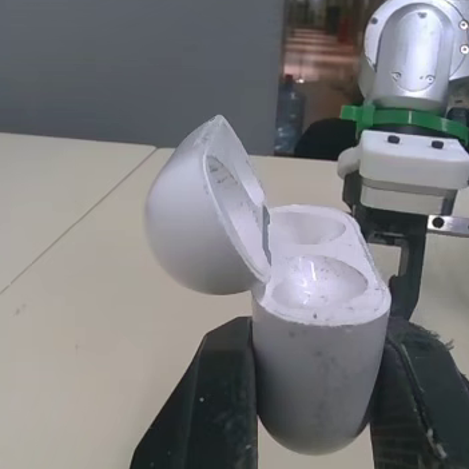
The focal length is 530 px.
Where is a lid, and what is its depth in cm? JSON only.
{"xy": [206, 213], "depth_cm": 7.0}
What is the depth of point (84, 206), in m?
0.475
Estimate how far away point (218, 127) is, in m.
0.084
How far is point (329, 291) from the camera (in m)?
0.077
